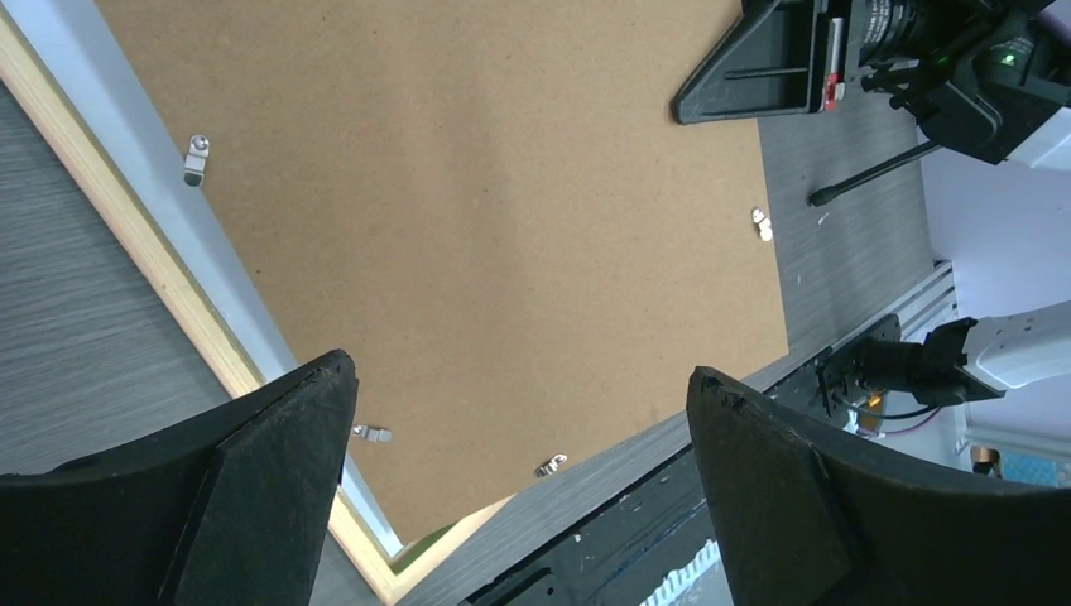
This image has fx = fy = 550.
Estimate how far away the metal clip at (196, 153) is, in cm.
25.4
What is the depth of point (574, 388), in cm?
34.7
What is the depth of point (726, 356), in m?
0.386
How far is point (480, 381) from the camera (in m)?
0.324
